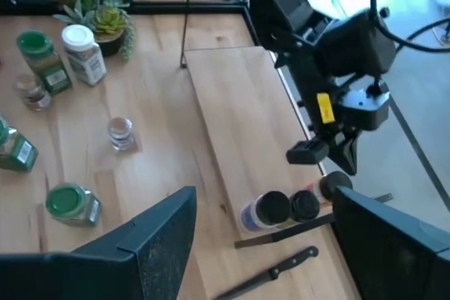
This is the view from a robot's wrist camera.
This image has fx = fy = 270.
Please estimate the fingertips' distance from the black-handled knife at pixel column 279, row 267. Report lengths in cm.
42 centimetres

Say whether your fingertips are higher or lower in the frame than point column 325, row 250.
higher

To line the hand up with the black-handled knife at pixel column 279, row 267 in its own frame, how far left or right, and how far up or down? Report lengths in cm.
right 6 centimetres / down 30 centimetres

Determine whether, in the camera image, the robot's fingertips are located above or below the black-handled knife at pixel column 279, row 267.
above

